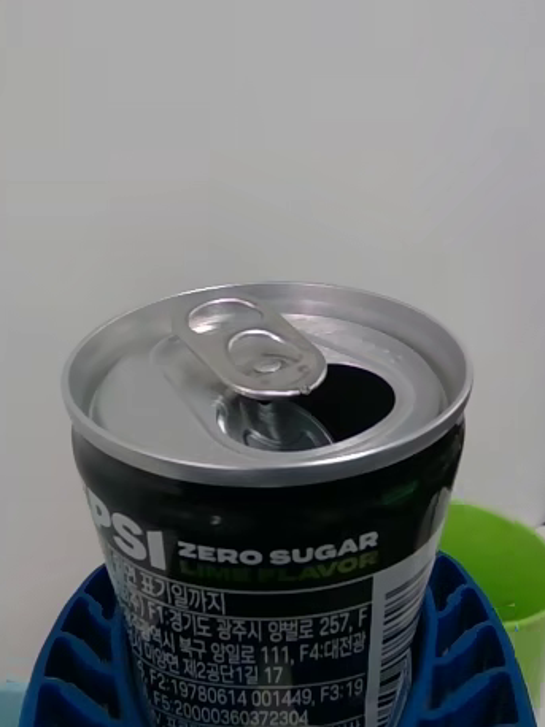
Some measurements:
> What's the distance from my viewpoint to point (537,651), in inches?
roughly 15.2 inches
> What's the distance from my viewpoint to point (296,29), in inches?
roughly 17.5 inches
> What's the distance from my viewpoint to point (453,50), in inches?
roughly 21.8 inches
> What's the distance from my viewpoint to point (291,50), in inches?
roughly 17.6 inches
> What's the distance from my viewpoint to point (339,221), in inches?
roughly 20.0 inches
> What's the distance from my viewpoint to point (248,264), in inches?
roughly 18.0 inches
